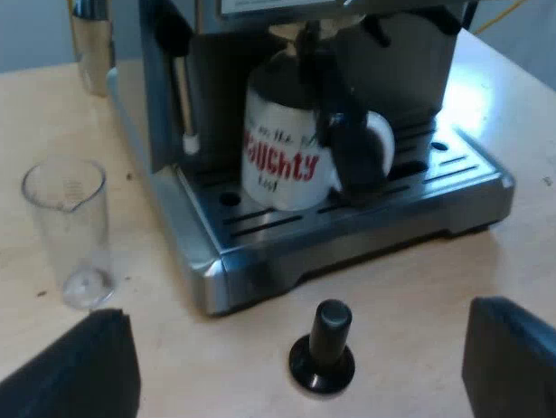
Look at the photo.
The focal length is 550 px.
Calculate the distance from the white mug at column 284, row 157 to the black-knobbed tamper at column 323, row 347. -> about 14.2cm
Can you tell how far the black-knobbed tamper at column 323, row 347 is from the camera? -> about 37.8cm
Estimate depth: the dark handle at column 346, row 140. -> about 29.4cm
What is the Euclidean distance between the metal jug at column 93, row 36 and the dark handle at column 346, row 140? -> about 40.1cm
Distance of the white mug at column 284, row 157 from the lens? -> about 41.3cm
Guess how far the metal jug at column 93, row 36 is from the lens. -> about 58.9cm
